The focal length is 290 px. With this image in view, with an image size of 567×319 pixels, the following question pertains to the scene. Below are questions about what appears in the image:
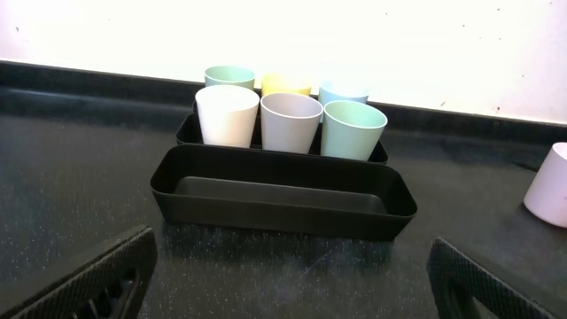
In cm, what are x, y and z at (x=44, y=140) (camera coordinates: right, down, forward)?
(-31.8, -2.7, 38.9)

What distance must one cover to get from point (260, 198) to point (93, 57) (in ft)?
1.28

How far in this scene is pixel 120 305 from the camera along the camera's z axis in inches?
3.24

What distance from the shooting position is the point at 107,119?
0.45 metres

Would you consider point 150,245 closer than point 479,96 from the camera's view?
Yes

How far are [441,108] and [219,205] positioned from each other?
43.8 cm

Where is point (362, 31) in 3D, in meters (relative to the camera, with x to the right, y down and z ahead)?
(0.131, -0.197, 0.439)

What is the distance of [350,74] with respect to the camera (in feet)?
1.56

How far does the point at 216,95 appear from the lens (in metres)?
0.36

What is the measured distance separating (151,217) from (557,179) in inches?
17.92

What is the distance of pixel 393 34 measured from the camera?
0.44m

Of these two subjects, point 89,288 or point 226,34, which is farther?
point 226,34

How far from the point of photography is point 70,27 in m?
0.45

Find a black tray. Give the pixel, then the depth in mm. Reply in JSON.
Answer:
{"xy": [282, 190], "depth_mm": 343}

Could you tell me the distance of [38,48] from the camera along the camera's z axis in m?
0.47

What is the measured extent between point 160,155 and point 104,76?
0.708ft

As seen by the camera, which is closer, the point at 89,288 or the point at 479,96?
the point at 89,288

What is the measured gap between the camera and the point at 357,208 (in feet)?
1.09
